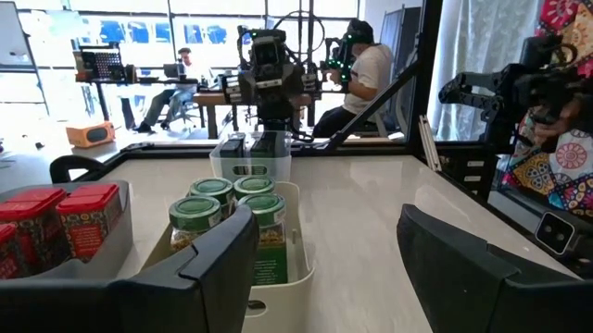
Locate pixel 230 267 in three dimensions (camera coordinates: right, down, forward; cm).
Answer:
(-1.7, 2.4, 7.4)

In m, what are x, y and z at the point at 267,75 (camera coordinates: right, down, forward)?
(-0.055, -0.165, 0.515)

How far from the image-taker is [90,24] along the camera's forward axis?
3.028 m

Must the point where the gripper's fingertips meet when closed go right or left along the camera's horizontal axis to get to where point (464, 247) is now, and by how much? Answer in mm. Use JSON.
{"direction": "right", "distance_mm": 30}

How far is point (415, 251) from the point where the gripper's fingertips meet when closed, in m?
0.032

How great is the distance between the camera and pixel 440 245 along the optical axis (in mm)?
77

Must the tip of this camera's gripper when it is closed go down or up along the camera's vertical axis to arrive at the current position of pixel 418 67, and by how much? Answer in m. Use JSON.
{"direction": "up", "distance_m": 0.275}

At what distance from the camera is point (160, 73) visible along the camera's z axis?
3069 mm

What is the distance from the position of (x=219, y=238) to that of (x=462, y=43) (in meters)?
2.881

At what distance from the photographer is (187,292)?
5.3cm

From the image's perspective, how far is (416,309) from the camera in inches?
12.22

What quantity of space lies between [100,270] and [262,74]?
0.369m

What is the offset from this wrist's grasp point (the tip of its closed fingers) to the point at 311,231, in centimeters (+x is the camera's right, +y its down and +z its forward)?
(0.9, 7.0, 33.4)

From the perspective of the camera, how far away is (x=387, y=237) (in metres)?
0.433

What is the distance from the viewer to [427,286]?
8.5cm

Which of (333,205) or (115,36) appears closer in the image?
(333,205)

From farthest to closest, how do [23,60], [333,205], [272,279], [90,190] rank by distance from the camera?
[23,60]
[333,205]
[90,190]
[272,279]

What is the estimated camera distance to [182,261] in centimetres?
6.6

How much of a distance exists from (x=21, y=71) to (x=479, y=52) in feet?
13.918

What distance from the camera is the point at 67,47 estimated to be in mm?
3033

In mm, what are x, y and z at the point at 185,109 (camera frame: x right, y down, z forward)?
(-1164, -635, 3077)

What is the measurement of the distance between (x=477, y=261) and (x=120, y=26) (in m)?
3.878

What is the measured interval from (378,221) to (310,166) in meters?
0.272

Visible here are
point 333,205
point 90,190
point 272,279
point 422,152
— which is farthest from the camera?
point 422,152

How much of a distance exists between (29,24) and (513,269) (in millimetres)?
4167

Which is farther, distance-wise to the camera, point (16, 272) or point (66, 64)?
point (66, 64)

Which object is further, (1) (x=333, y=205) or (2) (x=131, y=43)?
(2) (x=131, y=43)
